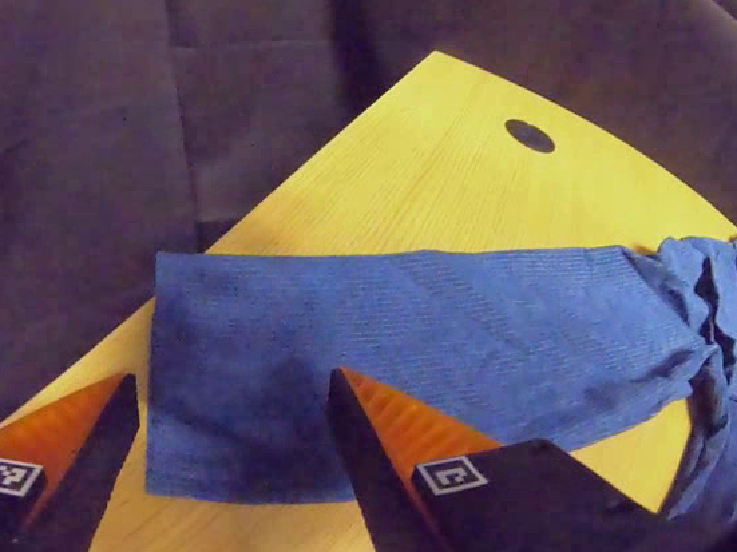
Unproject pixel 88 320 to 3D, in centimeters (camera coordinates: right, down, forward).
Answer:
(-39.8, 8.4, 52.2)

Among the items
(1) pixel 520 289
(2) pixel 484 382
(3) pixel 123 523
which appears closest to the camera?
(3) pixel 123 523

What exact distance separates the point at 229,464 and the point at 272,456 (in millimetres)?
18

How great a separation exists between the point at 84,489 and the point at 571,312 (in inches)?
10.52

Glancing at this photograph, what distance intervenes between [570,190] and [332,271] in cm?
25.1

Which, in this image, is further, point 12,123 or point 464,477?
point 12,123

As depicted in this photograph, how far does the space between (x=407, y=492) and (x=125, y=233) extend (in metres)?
0.544

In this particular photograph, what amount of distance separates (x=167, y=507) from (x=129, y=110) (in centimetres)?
46.6

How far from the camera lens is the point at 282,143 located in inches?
23.49

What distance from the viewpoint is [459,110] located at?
1.228 feet

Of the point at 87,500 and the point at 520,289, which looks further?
the point at 520,289

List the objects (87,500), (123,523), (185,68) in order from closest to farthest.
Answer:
1. (87,500)
2. (123,523)
3. (185,68)

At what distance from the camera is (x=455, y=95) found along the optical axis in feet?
1.296

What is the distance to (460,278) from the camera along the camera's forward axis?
246 mm

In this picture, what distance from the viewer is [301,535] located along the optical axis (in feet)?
0.469

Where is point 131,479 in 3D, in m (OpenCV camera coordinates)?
(-0.084, 0.096, 0.134)

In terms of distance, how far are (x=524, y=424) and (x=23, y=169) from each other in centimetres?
50.5

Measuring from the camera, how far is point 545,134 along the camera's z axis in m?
0.401

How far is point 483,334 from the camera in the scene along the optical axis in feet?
0.749

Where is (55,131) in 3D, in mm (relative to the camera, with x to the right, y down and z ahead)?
(-321, -173, 335)

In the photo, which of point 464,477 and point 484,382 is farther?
point 484,382

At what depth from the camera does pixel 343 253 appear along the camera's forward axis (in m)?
0.235

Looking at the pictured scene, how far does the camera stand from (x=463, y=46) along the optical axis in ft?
1.447
